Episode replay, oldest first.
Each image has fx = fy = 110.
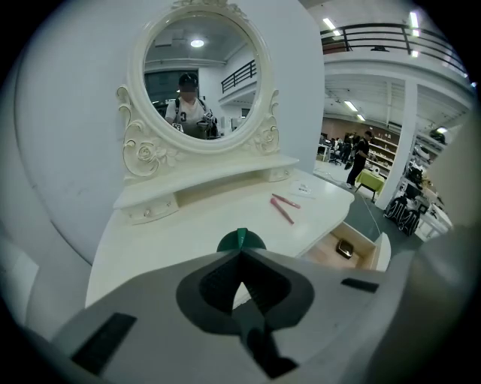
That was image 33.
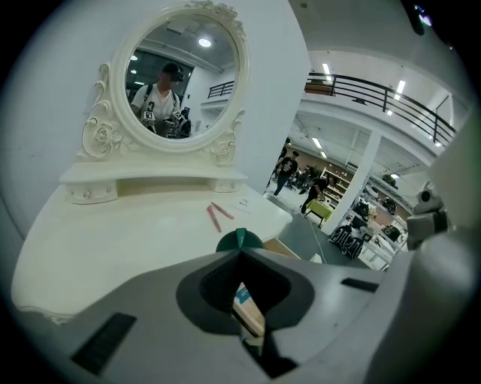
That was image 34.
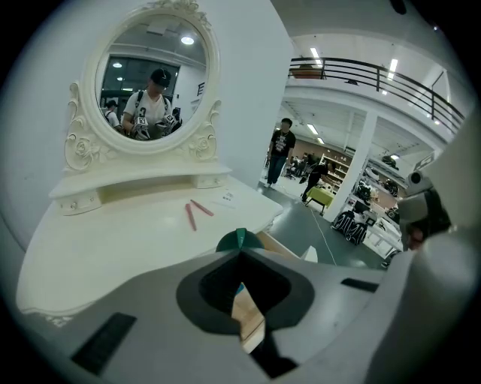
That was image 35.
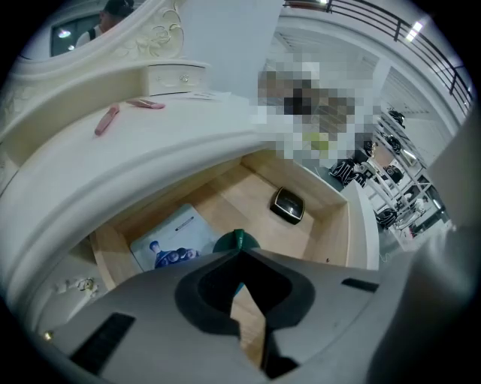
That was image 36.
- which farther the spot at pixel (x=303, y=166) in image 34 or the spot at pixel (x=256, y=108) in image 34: spot at pixel (x=303, y=166) in image 34
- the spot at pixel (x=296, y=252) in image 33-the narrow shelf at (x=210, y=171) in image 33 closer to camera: spot at pixel (x=296, y=252) in image 33
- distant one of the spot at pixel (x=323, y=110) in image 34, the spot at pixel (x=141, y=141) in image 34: spot at pixel (x=323, y=110) in image 34
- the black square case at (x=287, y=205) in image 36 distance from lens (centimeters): 21.4
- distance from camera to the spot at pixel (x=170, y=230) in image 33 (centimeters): 28.1
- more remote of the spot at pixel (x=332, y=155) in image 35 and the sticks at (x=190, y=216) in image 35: spot at pixel (x=332, y=155) in image 35
